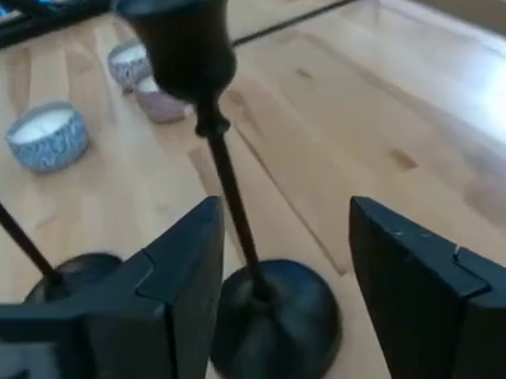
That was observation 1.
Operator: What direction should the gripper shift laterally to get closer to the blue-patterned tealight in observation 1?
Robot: Left
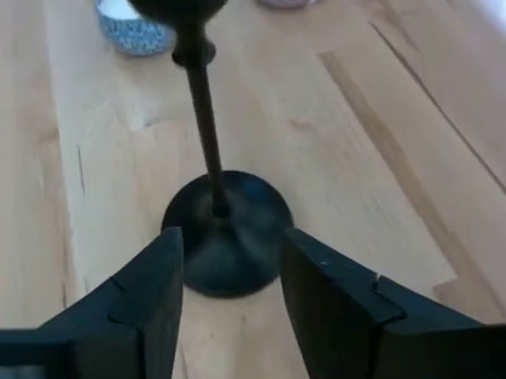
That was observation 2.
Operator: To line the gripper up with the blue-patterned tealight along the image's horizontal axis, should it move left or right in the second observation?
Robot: Left
